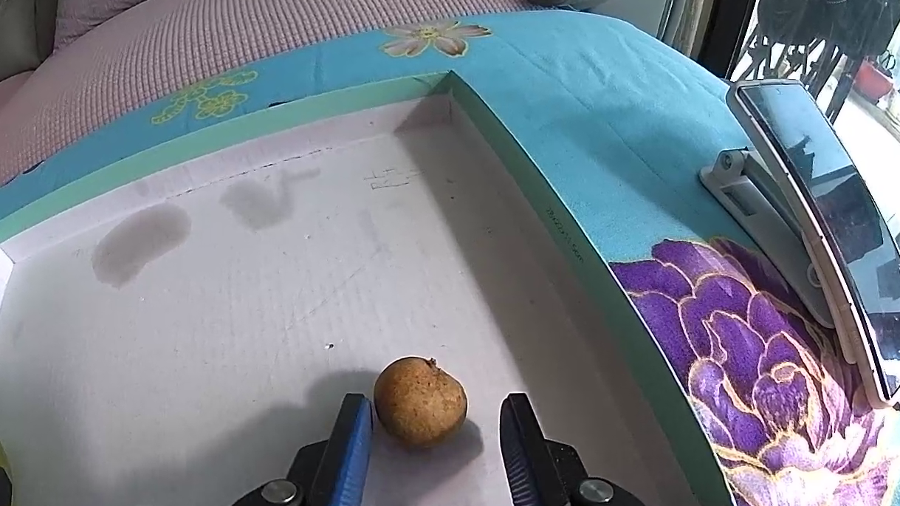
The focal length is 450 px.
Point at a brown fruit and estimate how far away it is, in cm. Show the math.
Location: (421, 402)
Edge pixels: (382, 371), (453, 433)
Size in pixels = √((453 − 382)² + (433 − 371)²) = 94 px
True size ≈ 2.7 cm
Distance from the camera = focal length × true size / size in pixels = 450 × 2.7 / 94 = 12.9 cm
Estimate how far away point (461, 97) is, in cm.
20.9
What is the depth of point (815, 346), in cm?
14.0
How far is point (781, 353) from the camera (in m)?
0.14
